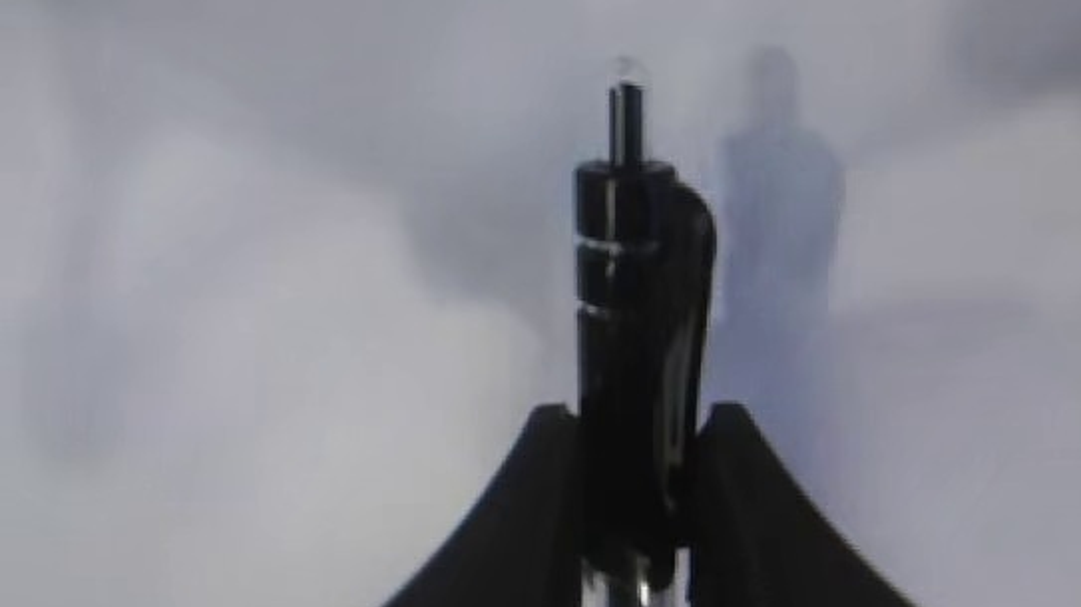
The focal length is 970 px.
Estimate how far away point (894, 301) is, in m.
0.15
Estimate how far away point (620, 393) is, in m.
0.11
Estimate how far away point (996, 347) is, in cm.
15.1
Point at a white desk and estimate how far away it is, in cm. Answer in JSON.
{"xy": [241, 289], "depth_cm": 14.5}
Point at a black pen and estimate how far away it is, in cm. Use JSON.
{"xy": [634, 289], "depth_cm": 10.4}
